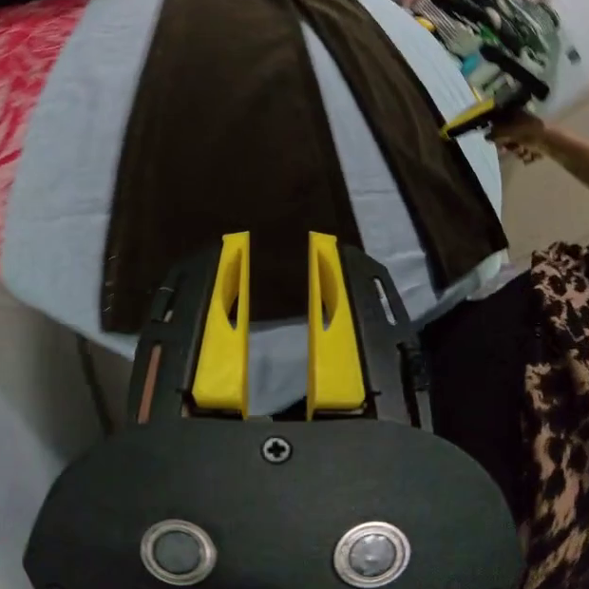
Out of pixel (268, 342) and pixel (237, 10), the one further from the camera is pixel (237, 10).
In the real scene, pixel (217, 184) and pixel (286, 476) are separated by 269 millimetres, point to point.
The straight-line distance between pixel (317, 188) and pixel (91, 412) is 1027 millimetres.
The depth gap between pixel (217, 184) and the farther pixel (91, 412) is 489 millimetres.
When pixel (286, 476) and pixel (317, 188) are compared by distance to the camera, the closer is pixel (286, 476).
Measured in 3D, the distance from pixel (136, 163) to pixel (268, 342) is 228 millimetres.
